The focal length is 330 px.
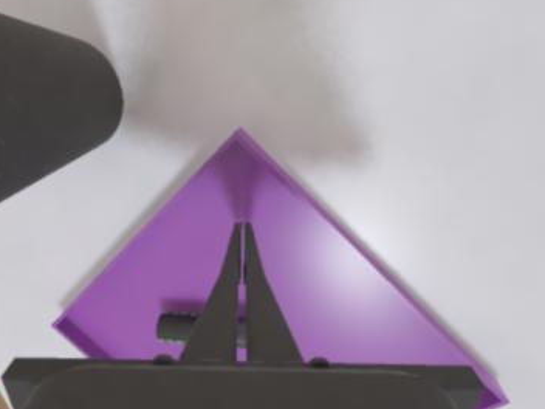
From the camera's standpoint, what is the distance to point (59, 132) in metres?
0.10

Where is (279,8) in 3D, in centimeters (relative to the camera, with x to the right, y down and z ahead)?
(0.2, -7.6, 12.2)

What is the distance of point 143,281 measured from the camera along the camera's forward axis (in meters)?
0.17

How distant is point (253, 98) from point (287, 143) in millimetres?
24

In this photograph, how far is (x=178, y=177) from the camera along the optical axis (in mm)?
153

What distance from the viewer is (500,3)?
0.383ft

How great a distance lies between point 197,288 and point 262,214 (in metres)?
0.06

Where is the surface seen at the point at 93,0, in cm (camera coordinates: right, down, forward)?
(-7.7, -8.7, 12.6)

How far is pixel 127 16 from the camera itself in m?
0.13

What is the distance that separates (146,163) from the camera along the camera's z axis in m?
0.15

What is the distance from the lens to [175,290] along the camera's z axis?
17.4cm

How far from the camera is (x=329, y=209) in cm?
15.2
